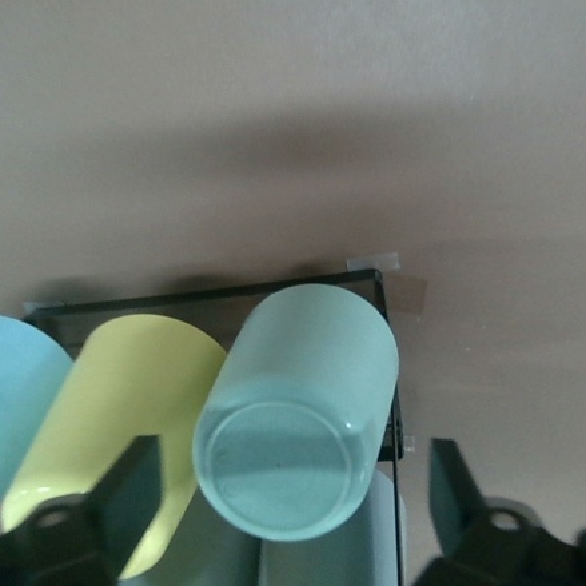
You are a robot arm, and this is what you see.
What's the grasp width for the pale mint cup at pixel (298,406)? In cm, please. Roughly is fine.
6 cm
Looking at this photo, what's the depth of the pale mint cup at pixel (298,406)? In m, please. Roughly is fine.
0.15 m
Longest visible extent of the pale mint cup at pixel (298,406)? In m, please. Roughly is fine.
0.09 m
